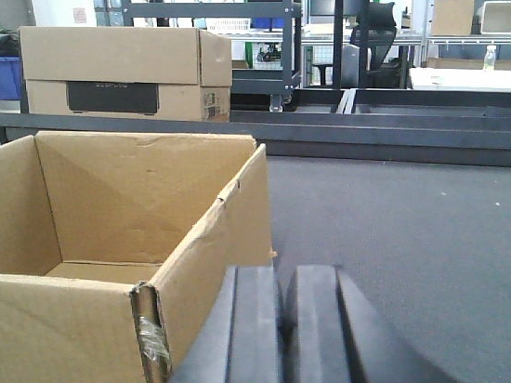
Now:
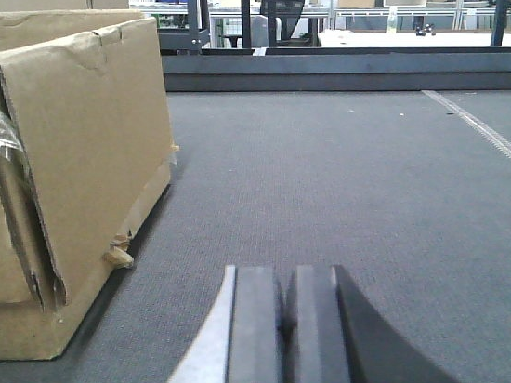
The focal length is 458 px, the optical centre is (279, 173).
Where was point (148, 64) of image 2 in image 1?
[256, 191]
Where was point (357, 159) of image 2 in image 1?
[448, 267]
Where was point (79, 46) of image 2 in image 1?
[210, 226]
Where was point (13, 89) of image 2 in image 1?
[164, 303]
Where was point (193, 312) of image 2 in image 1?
out of view
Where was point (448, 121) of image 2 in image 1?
out of view
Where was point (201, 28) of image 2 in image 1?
[293, 70]
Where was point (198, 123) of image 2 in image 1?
[291, 200]
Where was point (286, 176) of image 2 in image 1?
[376, 284]
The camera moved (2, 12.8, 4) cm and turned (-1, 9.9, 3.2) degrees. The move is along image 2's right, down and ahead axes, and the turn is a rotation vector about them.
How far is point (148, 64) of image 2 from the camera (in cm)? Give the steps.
Same point in image 1: (256, 191)
Lens distortion: small
With the camera's turn undone = (256, 191) rotated by (1, -9.9, -3.2) degrees = (176, 187)
Disparity in y = 187 - 64 = 123 px
Pixels from centre = 187 - 173 = 14 px
Depth = (focal length * move down - pixels from centre * move ahead) / disparity = (458 * 12.8 - 14 * 4) / 123 = (5862.4 - 56) / 123 = 5806.4 / 123 = 47.2 cm
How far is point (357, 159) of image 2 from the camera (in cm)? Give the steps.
Same point in image 1: (448, 267)
Lens distortion: small
With the camera's turn undone = (448, 267) rotated by (1, -9.9, -3.2) degrees = (367, 248)
Disparity in y = 248 - 159 = 89 px
Pixels from centre = 248 - 173 = 75 px
Depth = (focal length * move down - pixels from centre * move ahead) / disparity = (458 * 12.8 - 75 * 4) / 89 = (5862.4 - 300) / 89 = 5562.4 / 89 = 62.5 cm
